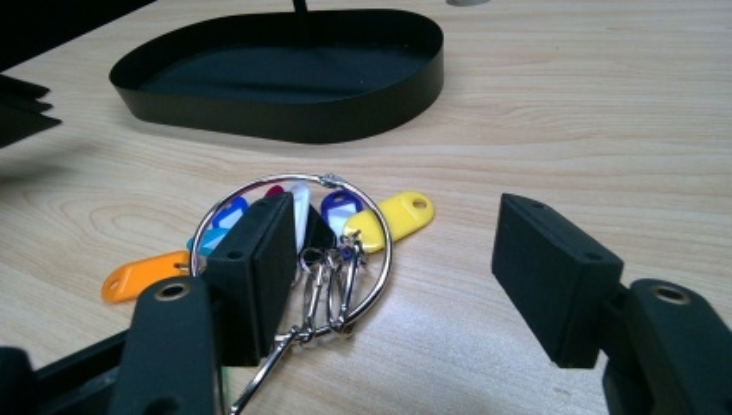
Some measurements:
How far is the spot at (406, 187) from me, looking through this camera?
20.1 centimetres.
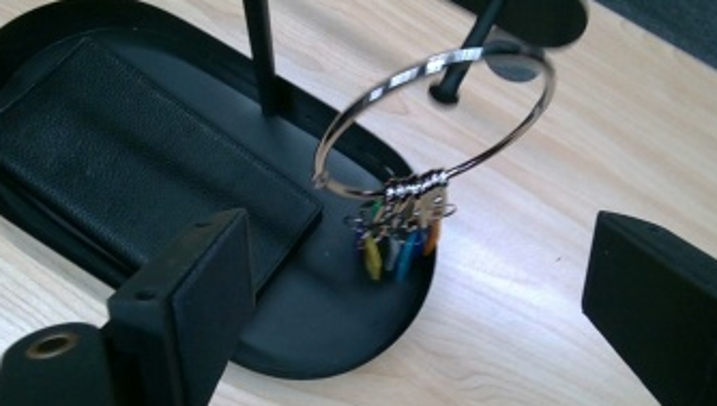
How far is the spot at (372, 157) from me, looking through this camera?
31.2 centimetres.
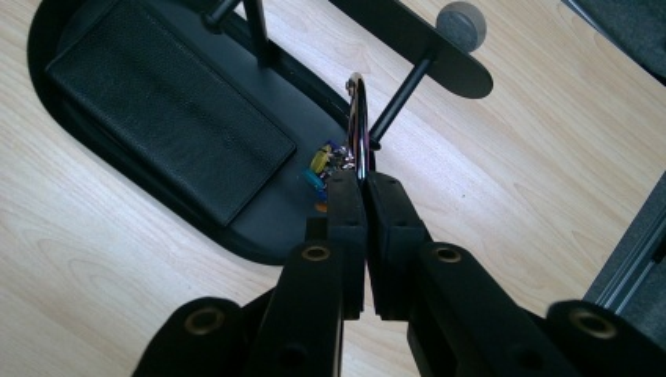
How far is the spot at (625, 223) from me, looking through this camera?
33.5 centimetres.
